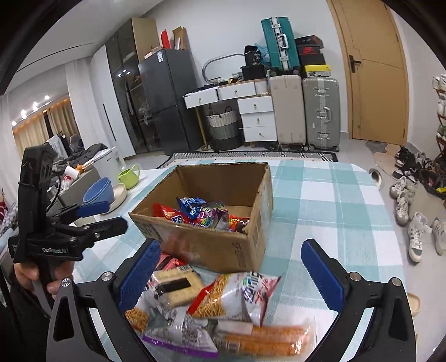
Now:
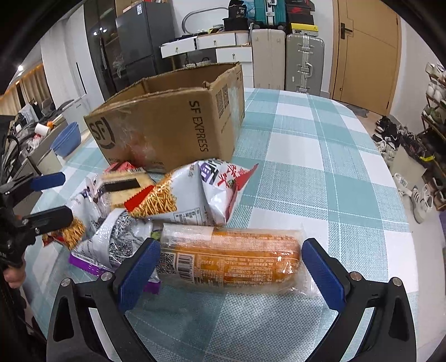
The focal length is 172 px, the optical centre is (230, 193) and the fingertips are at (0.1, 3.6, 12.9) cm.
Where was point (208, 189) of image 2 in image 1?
[248, 306]
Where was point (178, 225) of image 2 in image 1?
[227, 321]
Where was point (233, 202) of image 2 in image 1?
[265, 310]
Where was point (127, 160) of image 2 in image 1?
[174, 256]
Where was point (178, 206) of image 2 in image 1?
[227, 312]
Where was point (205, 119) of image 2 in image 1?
[244, 252]
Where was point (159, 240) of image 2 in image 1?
[214, 332]
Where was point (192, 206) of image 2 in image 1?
[237, 312]
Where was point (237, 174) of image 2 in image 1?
[268, 287]
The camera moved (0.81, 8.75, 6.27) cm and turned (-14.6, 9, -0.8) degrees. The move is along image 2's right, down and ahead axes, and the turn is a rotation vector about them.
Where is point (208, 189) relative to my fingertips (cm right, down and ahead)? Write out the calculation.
In image 1: (248, 306)
Lens distortion: too large to triangulate
Estimated depth: about 13.2 cm
Right of the camera = (x - centre x) * depth / focal length = (208 - 230) * 13.2 / 172 = -1.7 cm
Down from the camera = (y - centre y) * depth / focal length = (189 - 193) * 13.2 / 172 = -0.3 cm
Offset = (right, down, depth) - fingertips = (-1.7, -0.3, 13.2) - (0.1, 3.6, 12.9) = (-1.8, -3.9, 0.3) cm
Between the fingers? no
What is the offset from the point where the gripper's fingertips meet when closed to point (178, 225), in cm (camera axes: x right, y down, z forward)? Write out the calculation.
In image 1: (227, 321)
Lens distortion: too large to triangulate
Estimated depth: about 13.7 cm
Right of the camera: about -4.3 cm
Down from the camera: about 2.7 cm
Offset = (right, down, depth) - fingertips = (-4.3, 2.7, 13.7) - (0.1, 3.6, 12.9) = (-4.4, -0.9, 0.8) cm
Between the fingers? maybe
